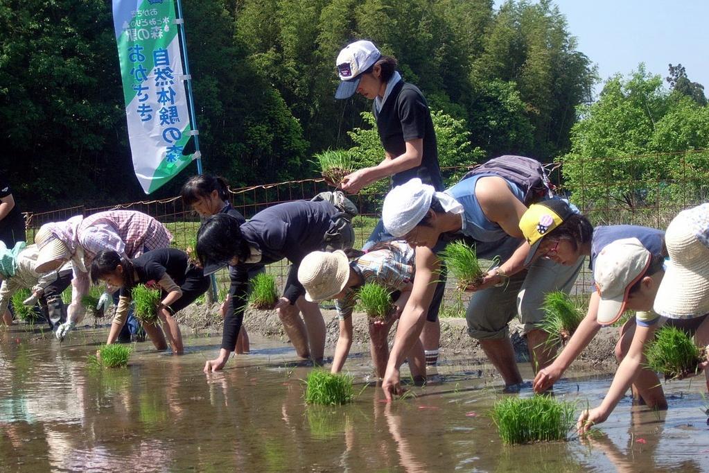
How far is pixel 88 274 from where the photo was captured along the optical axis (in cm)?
809

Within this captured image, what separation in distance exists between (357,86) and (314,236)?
115cm

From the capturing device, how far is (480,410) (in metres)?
4.77

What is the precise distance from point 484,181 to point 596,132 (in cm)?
4348

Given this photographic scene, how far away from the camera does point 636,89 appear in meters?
48.0

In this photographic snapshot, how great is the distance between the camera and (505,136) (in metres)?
59.3

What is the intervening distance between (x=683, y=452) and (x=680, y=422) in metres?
0.60

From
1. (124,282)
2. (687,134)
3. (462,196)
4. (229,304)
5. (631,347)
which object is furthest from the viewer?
(687,134)

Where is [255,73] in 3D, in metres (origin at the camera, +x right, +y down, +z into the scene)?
(-5.04, -8.30, 46.22)

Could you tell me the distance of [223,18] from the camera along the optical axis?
45.5 meters

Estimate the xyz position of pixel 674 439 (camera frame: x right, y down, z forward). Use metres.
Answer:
(1.38, 0.87, 3.92)

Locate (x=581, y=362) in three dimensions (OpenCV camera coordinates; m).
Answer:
(1.54, 0.85, 6.14)

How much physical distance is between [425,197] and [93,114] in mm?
33682

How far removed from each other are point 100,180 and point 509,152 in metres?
30.0

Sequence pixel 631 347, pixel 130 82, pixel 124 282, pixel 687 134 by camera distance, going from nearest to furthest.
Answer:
pixel 631 347
pixel 124 282
pixel 130 82
pixel 687 134

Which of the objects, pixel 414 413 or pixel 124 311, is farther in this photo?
pixel 124 311

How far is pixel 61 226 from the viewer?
8.05m

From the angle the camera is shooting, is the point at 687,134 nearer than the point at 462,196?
No

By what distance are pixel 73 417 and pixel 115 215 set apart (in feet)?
10.3

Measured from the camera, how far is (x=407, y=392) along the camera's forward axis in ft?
17.1

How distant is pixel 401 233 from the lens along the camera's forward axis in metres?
4.53

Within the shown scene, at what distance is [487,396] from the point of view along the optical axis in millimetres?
5141

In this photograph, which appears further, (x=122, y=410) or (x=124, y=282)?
(x=124, y=282)
